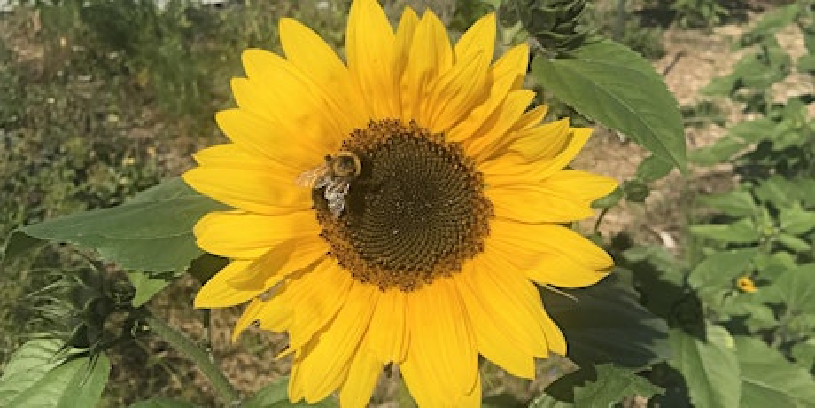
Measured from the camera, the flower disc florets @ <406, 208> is 51.6 centimetres away.
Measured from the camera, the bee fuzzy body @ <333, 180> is 48.4 centimetres away.
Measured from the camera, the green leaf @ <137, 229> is 51.3 centimetres away.
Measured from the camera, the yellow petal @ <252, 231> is 48.0 centimetres away.
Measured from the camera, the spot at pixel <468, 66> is 46.2 centimetres away.
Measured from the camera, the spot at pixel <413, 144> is 50.4 centimetres away.
